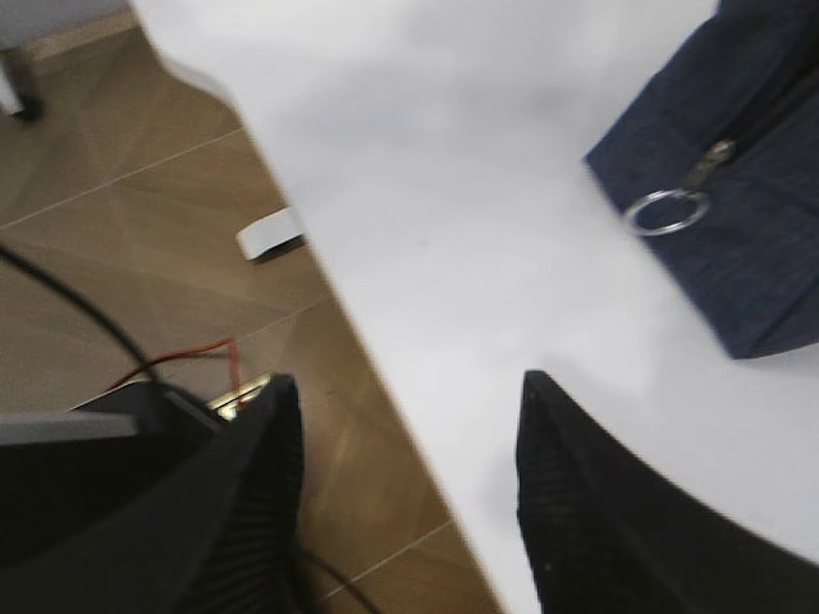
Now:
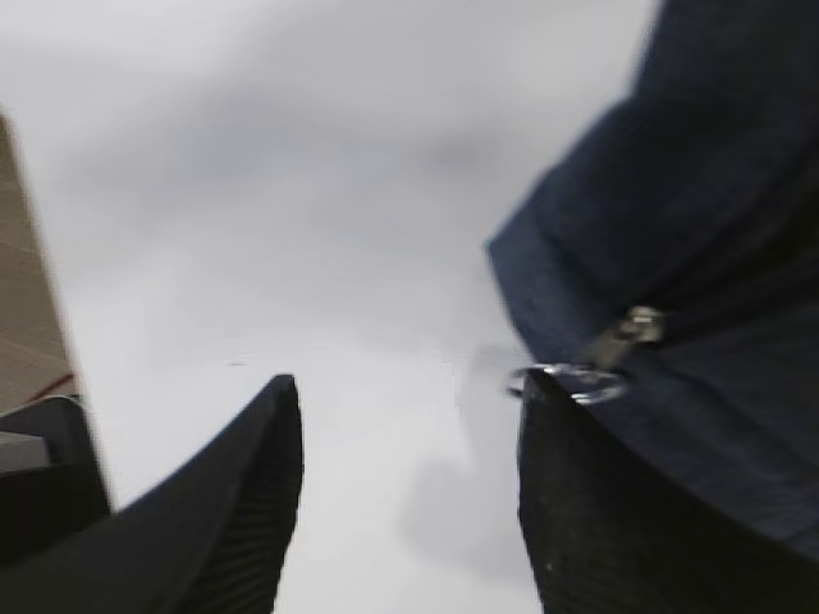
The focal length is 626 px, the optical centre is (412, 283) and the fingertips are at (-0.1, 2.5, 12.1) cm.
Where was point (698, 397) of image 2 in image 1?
[756, 190]
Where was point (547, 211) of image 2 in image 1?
[659, 95]
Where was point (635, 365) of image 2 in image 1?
[714, 181]
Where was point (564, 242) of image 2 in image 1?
[672, 112]
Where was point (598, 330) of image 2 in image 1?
[690, 166]
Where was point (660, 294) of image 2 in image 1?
[732, 129]
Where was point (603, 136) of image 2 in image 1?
[698, 40]
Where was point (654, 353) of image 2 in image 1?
[728, 167]
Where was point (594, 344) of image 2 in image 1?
[689, 174]
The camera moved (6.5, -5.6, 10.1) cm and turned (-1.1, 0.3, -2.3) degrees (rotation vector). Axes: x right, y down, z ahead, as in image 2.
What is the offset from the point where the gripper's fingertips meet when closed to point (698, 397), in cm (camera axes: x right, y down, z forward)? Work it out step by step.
In image 1: (756, 190)
Lens distortion: small
With the camera's turn undone = (756, 190) rotated by (1.1, -0.3, 2.3) degrees = (756, 192)
Shift in y = 192 - 397 = -205 px
Pixels from centre = 192 - 283 = -91 px
Depth = (focal length * move down - pixels from centre * move ahead) / shift = (626 * (-5.6) - (-91) * 10.1) / (-205) = (-3505.6 - (-919.1)) / (-205) = -2586.5 / (-205) = 12.6 cm
Right of the camera = (x - centre x) * depth / focal length = (698 - 412) * 12.6 / 626 = 5.8 cm
Down from the camera = (y - centre y) * depth / focal length = (397 - 283) * 12.6 / 626 = 2.3 cm
From the fingertips = (right, down, depth) - fingertips = (5.8, 2.3, 12.6) - (-0.1, 2.5, 12.1) = (5.9, -0.2, 0.5) cm
Between the fingers? no
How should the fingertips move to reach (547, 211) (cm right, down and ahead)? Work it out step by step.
In image 1: (659, 95)
Lens distortion: small
With the camera's turn undone = (659, 95) rotated by (1.1, -0.3, 2.3) degrees = (664, 92)
Shift in y = 92 - 211 = -119 px
Pixels from centre = 92 - 283 = -191 px
Depth = (focal length * move down - pixels from centre * move ahead) / shift = (626 * (-5.6) - (-191) * 10.1) / (-119) = (-3505.6 - (-1929.1)) / (-119) = -1576.5 / (-119) = 13.2 cm
Right of the camera = (x - centre x) * depth / focal length = (547 - 412) * 13.2 / 626 = 2.8 cm
Down from the camera = (y - centre y) * depth / focal length = (211 - 283) * 13.2 / 626 = -1.5 cm
From the fingertips = (right, down, depth) - fingertips = (2.8, -1.5, 13.2) - (-0.1, 2.5, 12.1) = (2.9, -4.0, 1.1) cm
Between the fingers? no
